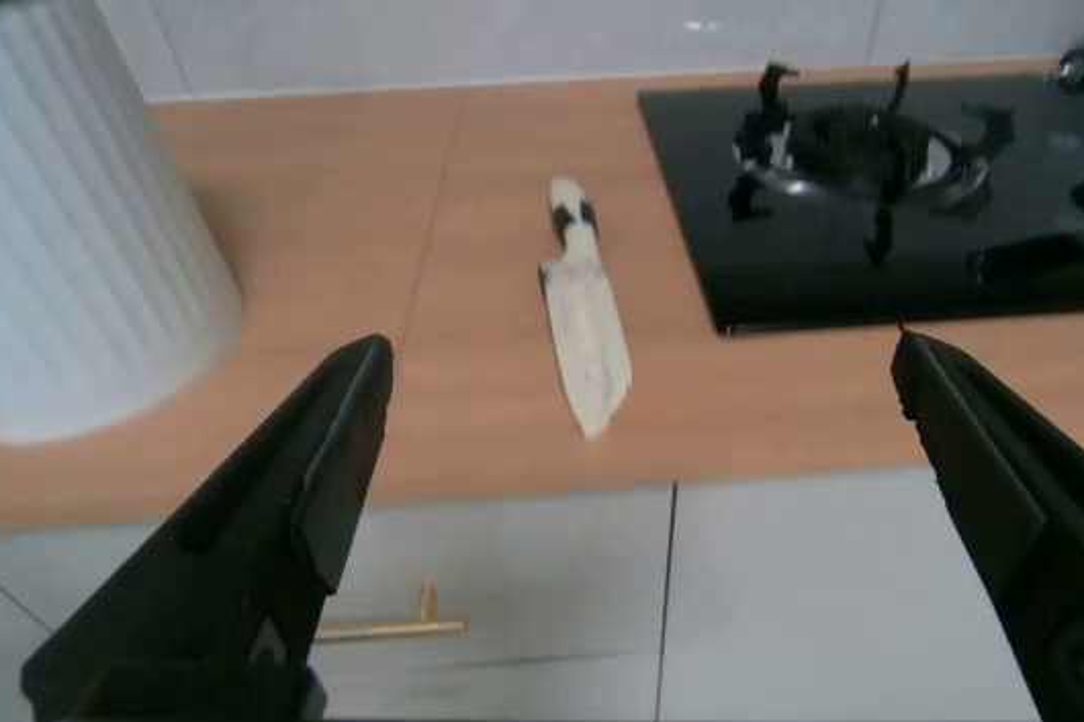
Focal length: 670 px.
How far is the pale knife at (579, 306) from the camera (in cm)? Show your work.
Physical size ≈ 4.4 cm
Edge pixels: (547, 314), (613, 299)
Size in the image = √((613 − 547)² + (314 − 299)²) = 68 px
Distance = focal length × physical size / size in the image = 670 × 4.4 / 68 = 43.4 cm
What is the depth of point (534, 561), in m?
0.411
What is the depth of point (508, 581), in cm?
42.5
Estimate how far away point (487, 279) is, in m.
0.478
